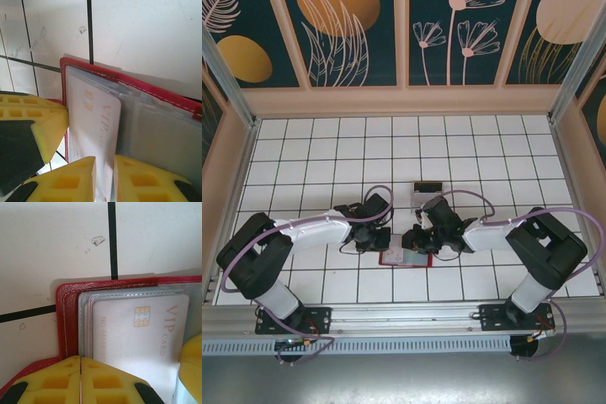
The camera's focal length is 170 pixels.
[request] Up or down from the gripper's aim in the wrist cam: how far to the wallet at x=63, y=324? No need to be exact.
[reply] You need 24 millimetres up.
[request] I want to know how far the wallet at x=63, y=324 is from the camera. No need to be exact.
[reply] Roughly 87 millimetres from the viewpoint.
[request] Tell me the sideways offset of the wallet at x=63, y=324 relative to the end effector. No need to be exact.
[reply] Best guess: 9 millimetres left.
